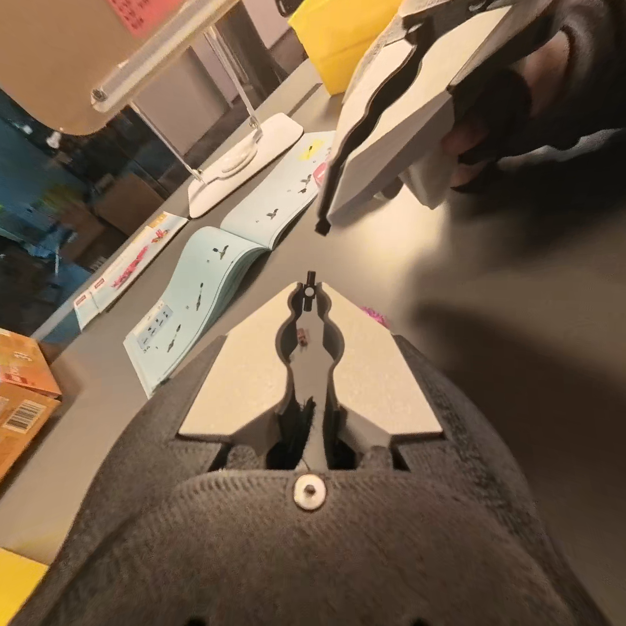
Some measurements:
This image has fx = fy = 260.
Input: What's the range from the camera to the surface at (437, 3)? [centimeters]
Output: It's about 12.4 cm away.
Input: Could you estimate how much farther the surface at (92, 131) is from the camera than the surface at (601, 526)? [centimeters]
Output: The surface at (92, 131) is 24.1 cm farther back.
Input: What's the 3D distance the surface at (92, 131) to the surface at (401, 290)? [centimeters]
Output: Around 43.9 cm, point to point.
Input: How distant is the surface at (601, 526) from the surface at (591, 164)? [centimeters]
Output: It comes to 20.3 cm.
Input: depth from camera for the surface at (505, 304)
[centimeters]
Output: About 15.3 cm.
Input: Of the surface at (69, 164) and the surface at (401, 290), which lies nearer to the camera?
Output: The surface at (401, 290) is closer to the camera.
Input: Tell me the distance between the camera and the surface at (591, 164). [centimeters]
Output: Depth: 17.0 cm.
